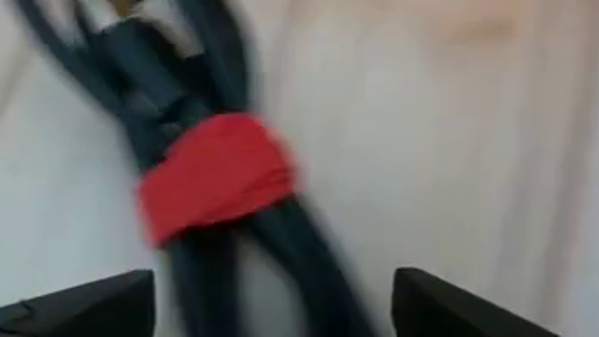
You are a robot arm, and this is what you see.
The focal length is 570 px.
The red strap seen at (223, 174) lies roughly 3 cm from the fingertips.
